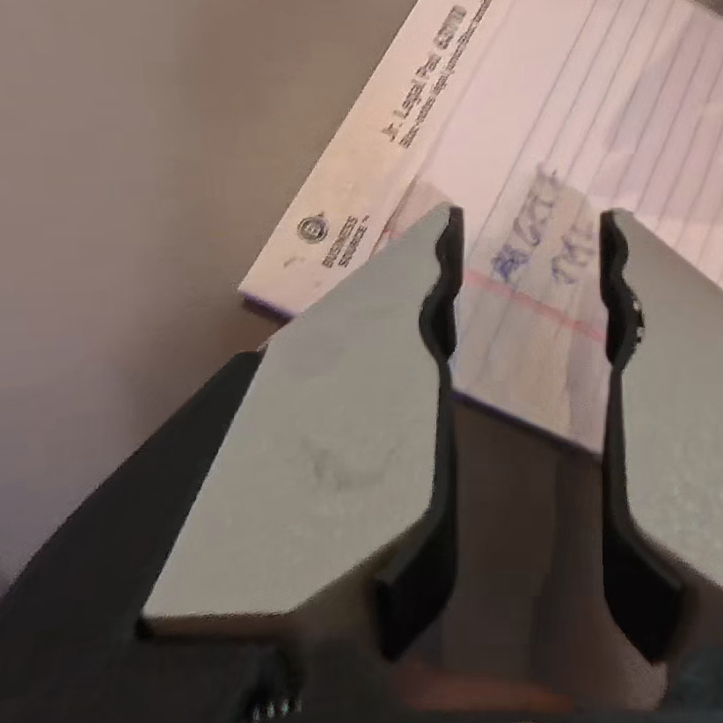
The estimated depth of pixel 190,494 from the camera is 3.3 inches.
With pixel 720,406 set to zero depth, pixel 199,295 sits at 3.4 inches.
The Euclidean distance from pixel 190,494 to pixel 482,50 measures 5.5 inches.
The camera's distance to pixel 482,50 comes out to 6.9 inches.
